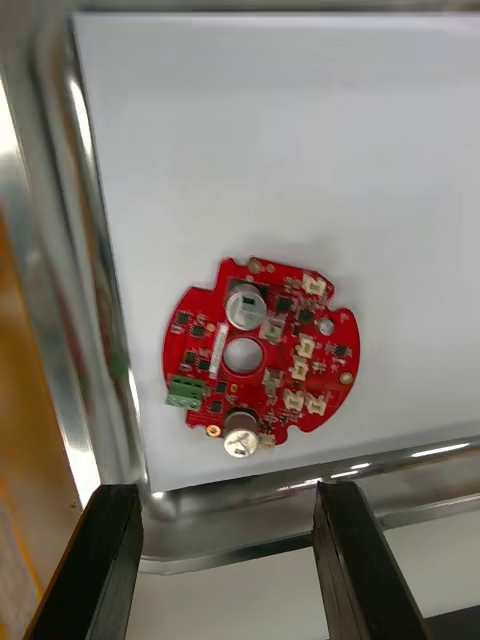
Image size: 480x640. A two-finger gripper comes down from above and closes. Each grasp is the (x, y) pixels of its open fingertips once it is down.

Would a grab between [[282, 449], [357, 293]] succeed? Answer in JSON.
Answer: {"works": true}

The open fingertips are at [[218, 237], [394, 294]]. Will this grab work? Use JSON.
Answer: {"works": false, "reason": "slips"}

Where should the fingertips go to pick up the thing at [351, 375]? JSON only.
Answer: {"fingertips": [[209, 284], [362, 370]]}

